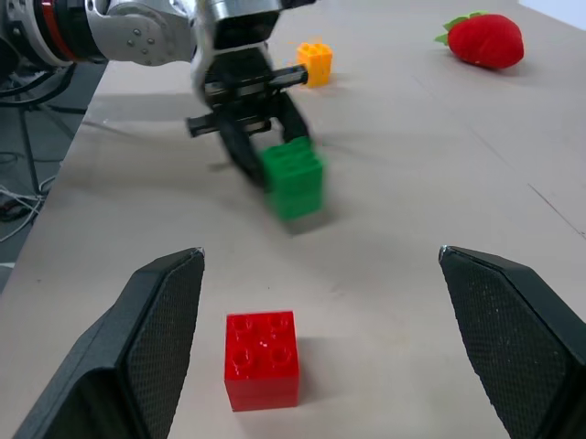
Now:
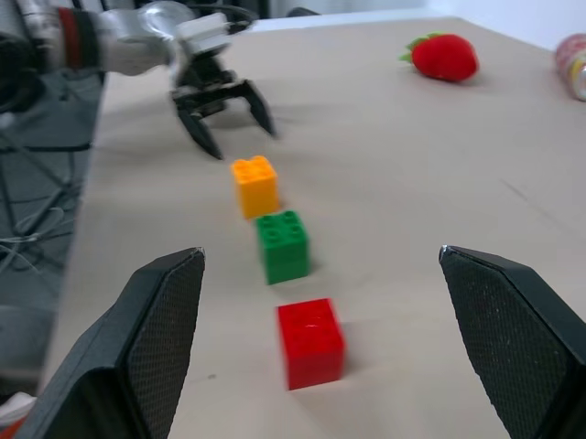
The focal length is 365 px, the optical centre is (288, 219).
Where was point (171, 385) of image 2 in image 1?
on the gripper
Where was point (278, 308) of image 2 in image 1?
[229, 319]
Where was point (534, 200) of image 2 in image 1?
[566, 214]
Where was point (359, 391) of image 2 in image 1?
[316, 424]
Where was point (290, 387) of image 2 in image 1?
[235, 409]
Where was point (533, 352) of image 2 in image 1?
on the gripper
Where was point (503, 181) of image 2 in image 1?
[532, 188]
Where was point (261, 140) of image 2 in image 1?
hidden
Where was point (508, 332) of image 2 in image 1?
on the gripper
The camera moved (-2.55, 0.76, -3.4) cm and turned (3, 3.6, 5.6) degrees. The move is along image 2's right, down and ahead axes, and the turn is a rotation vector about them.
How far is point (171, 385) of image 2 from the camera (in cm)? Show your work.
Match in image 1: it moves with the camera, so can't triangulate
Depth by eye ≈ 7.4 cm
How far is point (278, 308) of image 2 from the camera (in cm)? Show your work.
Match in image 1: (229, 319)
Lens distortion: small
Without the rotation = (229, 319) rotated by (-3, -3.6, -5.6) degrees = (215, 348)
Disparity in x = 215 - 278 = -63 px
Pixels from centre = 215 - 288 = -73 px
Depth = (focal length · move right - pixels from centre · move ahead) / disparity = (365 · (-2.55) - (-73) · (-3.4)) / (-63) = (-930.75 - 248.2) / (-63) = -1178.95 / (-63) = 18.7 cm
